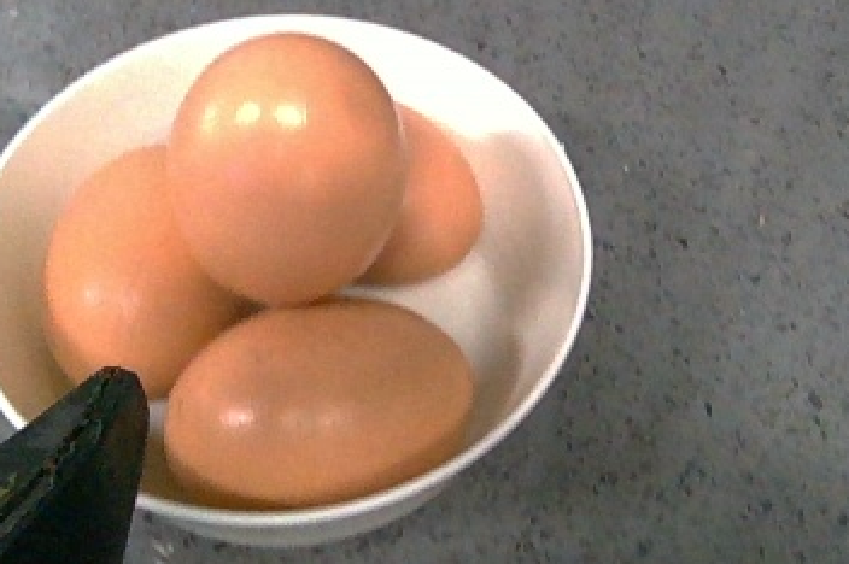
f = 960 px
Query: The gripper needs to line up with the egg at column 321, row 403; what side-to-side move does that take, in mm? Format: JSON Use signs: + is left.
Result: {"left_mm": 29}
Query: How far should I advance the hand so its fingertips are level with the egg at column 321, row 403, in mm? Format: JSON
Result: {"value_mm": 47}
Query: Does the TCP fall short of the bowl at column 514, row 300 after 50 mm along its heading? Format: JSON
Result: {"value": true}
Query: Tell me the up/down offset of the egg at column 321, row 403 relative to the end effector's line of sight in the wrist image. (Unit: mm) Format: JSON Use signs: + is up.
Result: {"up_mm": -45}
